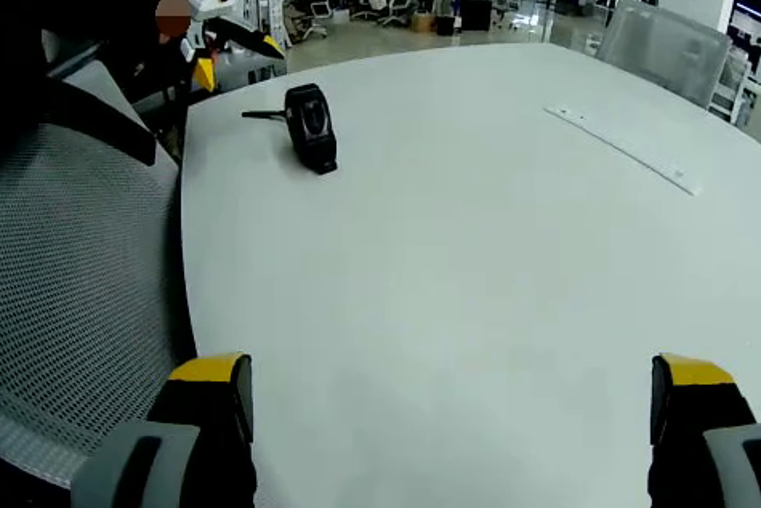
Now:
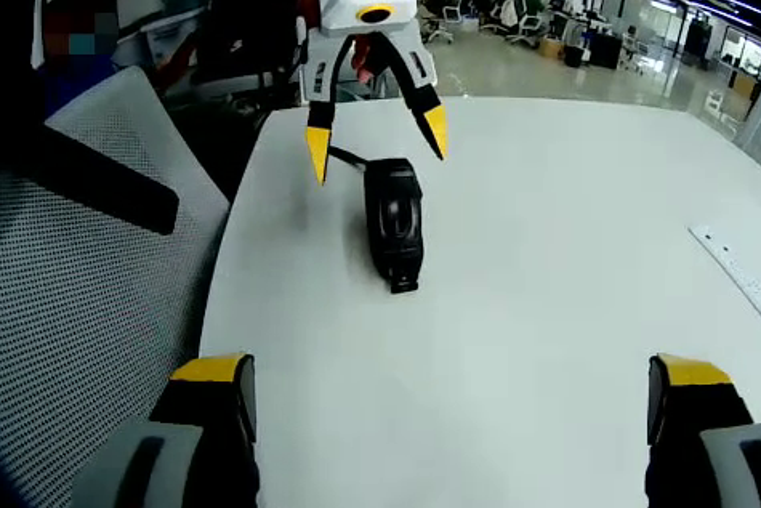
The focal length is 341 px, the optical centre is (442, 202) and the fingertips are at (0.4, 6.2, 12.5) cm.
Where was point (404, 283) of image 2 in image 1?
[327, 164]
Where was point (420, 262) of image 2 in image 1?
[335, 146]
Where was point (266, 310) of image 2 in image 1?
[226, 233]
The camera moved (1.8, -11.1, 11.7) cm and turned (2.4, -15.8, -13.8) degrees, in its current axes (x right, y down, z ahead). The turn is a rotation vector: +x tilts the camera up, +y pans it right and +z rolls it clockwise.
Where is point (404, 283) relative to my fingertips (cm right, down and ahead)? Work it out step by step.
In image 1: (327, 164)
Lens distortion: small
Without the rotation = (327, 164) rotated by (-2.4, 15.8, 13.8) degrees = (434, 166)
Disparity in y = 166 - 283 = -117 px
Pixels from centre = 166 - 202 = -36 px
Depth = (focal length * move down - pixels from centre * move ahead) / disparity = (341 * (-11.1) - (-36) * 11.7) / (-117) = (-3785.1 - (-421.2)) / (-117) = -3363.9 / (-117) = 28.8 cm
Right of the camera ~ -3.3 cm
Down from the camera ~ 7.1 cm
From the fingertips = (right, down, depth) - fingertips = (-3.3, 7.1, 28.8) - (0.4, 6.2, 12.5) = (-3.7, 0.9, 16.3) cm
Between the fingers? no
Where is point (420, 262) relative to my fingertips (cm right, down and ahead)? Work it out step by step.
In image 1: (335, 146)
Lens distortion: small
Without the rotation = (335, 146) rotated by (-2.4, 15.8, 13.8) degrees = (446, 151)
Disparity in y = 151 - 262 = -111 px
Pixels from centre = 151 - 202 = -51 px
Depth = (focal length * move down - pixels from centre * move ahead) / disparity = (341 * (-11.1) - (-51) * 11.7) / (-111) = (-3785.1 - (-596.7)) / (-111) = -3188.4 / (-111) = 28.7 cm
Right of the camera = (x - centre x) * depth / focal length = (420 - 442) * 28.7 / 341 = -1.9 cm
Down from the camera = (y - centre y) * depth / focal length = (262 - 202) * 28.7 / 341 = 5.0 cm
From the fingertips = (right, down, depth) - fingertips = (-1.9, 5.0, 28.7) - (0.4, 6.2, 12.5) = (-2.3, -1.2, 16.2) cm
Between the fingers? no
